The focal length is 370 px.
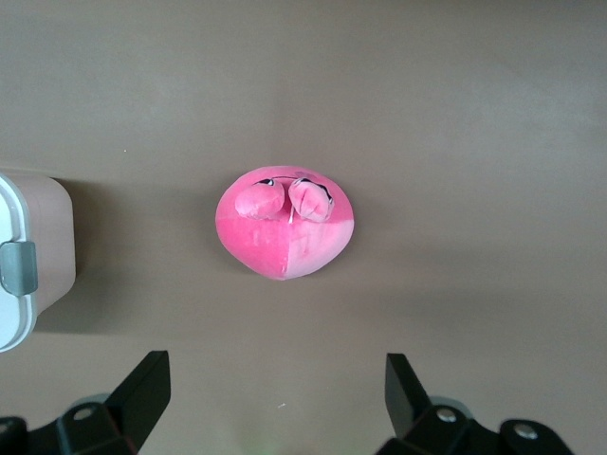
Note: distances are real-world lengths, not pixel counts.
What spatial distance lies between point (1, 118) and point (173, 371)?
471mm

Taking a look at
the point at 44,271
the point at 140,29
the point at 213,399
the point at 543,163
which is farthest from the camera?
the point at 213,399

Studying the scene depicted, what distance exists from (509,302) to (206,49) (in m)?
0.617

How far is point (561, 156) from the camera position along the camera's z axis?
1.826 ft

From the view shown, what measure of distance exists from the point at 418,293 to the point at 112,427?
1.793 ft

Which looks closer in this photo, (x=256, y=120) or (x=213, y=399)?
(x=256, y=120)

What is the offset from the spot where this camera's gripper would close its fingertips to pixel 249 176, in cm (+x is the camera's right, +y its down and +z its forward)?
(-6.4, -13.0, 32.9)

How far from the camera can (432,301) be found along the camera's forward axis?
601mm

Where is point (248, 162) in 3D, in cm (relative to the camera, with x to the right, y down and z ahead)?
(-8.7, -10.0, 55.5)

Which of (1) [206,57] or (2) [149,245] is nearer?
(1) [206,57]

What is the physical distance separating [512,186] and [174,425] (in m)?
0.695

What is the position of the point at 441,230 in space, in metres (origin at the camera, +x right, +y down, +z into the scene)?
(0.214, 0.003, 0.578)

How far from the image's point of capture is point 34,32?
0.517 meters

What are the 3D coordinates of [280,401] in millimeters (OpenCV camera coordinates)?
(-45, 300, 635)

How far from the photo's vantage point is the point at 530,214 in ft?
1.881

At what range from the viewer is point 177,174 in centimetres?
55.8

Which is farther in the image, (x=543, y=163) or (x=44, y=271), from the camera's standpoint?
(x=543, y=163)

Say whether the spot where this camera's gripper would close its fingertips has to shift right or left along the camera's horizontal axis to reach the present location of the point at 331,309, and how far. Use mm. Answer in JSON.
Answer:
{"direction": "right", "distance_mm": 53}

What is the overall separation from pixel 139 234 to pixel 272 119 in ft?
0.900

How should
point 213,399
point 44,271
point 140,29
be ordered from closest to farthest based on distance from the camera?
point 44,271
point 140,29
point 213,399

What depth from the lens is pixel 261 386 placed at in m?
0.629

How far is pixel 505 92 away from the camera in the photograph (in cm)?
53.8

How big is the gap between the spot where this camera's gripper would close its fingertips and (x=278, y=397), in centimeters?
52.5

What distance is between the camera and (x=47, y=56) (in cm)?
52.3

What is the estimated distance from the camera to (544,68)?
0.532 metres

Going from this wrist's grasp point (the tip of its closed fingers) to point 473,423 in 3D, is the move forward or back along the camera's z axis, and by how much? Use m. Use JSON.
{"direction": "back", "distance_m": 0.054}

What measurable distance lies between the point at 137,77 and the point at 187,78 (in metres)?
0.073
